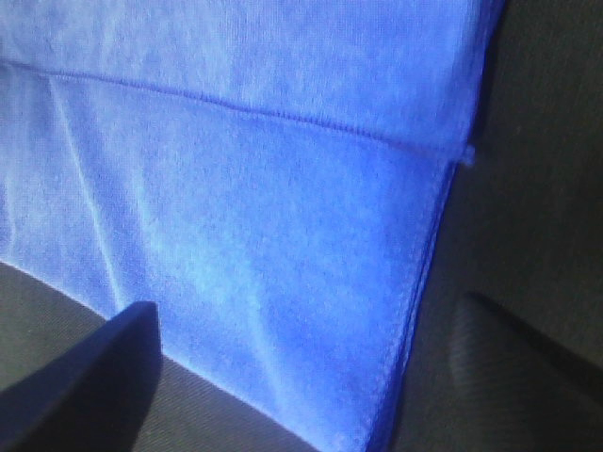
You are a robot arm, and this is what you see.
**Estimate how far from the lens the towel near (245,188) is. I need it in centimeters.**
Approx. 21.6 cm.

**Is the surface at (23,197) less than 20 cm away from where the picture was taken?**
No.

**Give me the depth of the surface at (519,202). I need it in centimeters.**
Approx. 16.1 cm.

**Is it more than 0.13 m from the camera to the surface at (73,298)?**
Yes.

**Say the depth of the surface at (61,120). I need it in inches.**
Approx. 10.8 in.

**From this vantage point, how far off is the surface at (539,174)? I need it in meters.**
Approx. 0.156 m.

